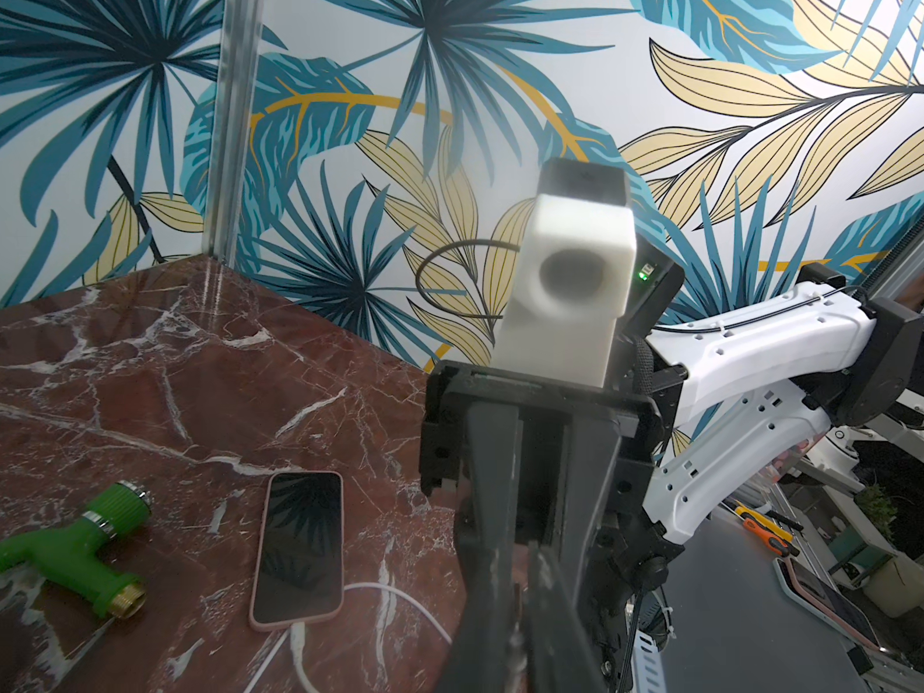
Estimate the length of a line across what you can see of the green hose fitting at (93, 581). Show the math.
True span ~ 7.6 cm
Opposite edges: (65, 527), (111, 616)
Apparent span = sqrt((111 - 65)**2 + (616 - 527)**2) = 100 px
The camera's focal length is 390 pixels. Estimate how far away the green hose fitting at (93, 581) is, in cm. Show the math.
Distance = focal length * true span / apparent span = 390 * 7.6 / 100 = 29.6 cm
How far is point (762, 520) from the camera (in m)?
0.79
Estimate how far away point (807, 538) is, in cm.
81.5
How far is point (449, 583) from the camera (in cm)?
43.4
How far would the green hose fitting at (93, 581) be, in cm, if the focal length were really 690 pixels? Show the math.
Distance = focal length * true span / apparent span = 690 * 7.6 / 100 = 52.4 cm
